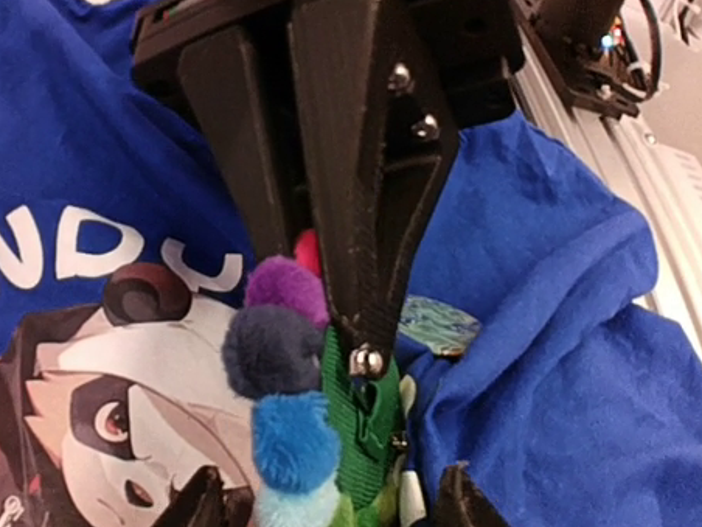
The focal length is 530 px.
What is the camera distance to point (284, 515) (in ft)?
0.24

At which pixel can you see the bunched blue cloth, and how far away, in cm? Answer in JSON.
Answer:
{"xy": [584, 384], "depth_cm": 17.1}

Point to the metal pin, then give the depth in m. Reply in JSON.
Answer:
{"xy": [368, 359], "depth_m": 0.099}

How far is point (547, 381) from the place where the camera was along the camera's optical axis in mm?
167

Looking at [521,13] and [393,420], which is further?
[521,13]

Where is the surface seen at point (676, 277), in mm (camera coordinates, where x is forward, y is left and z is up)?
(248, -173, -10)

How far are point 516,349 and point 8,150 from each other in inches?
7.44

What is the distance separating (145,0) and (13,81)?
0.09m

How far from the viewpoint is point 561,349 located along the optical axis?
0.15m

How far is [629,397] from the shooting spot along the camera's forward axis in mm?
177

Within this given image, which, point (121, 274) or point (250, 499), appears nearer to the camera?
point (250, 499)

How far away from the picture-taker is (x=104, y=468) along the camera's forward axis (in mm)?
119

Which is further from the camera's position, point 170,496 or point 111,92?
point 111,92

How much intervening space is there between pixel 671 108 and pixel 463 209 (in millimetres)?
316

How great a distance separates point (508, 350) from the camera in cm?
13.7

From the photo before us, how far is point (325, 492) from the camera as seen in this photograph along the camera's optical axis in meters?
0.08

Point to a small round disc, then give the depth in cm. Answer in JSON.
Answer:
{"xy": [438, 325], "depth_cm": 14.6}

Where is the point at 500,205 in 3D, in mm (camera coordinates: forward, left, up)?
(209, -61, 23)

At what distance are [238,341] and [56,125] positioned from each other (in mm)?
155

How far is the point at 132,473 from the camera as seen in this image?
0.12 metres
